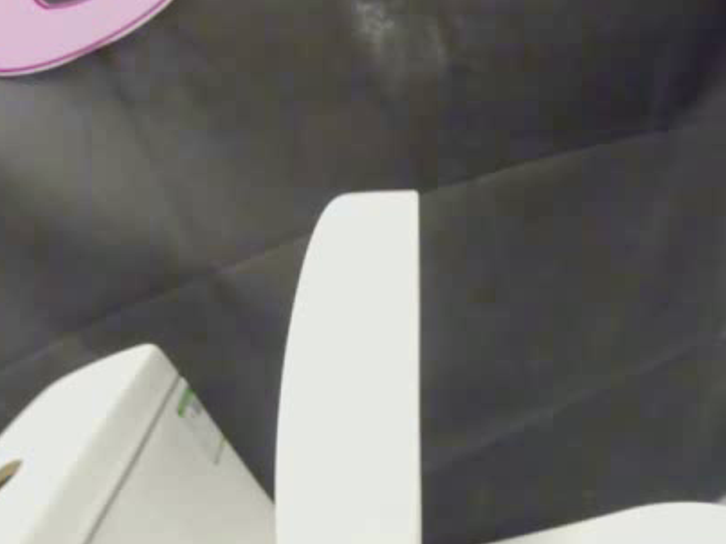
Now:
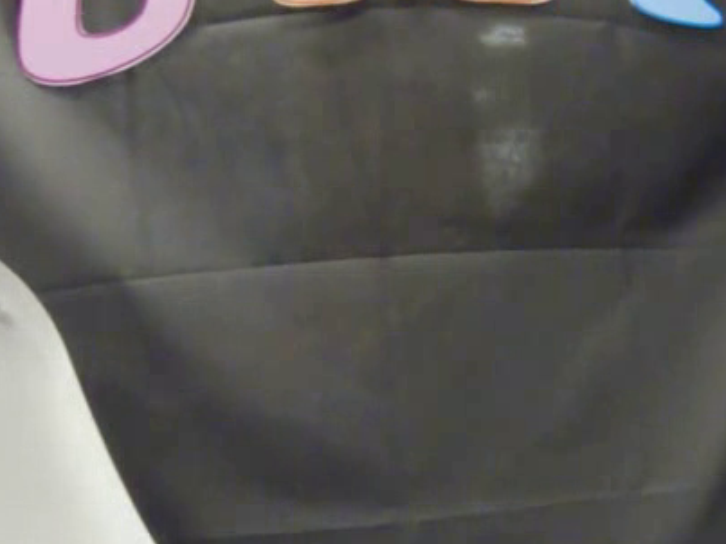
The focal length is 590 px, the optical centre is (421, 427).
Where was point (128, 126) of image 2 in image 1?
[149, 97]
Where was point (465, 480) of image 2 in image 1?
[585, 366]
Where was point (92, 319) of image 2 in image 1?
[186, 317]
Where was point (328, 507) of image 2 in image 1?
[478, 426]
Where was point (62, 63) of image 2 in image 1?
[28, 46]
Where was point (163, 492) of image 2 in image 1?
hidden
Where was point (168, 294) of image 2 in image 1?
[267, 267]
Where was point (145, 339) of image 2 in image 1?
[255, 320]
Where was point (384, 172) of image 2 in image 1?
[452, 95]
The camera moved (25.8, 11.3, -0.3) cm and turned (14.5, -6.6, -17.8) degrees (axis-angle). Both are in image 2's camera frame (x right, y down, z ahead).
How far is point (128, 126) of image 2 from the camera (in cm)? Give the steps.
Match in image 1: (149, 97)
Lens distortion: too large to triangulate
Estimated depth ≈ 57.8 cm
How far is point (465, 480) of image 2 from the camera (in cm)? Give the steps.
Match in image 1: (585, 366)
Lens distortion: too large to triangulate
Estimated depth ≈ 78.6 cm
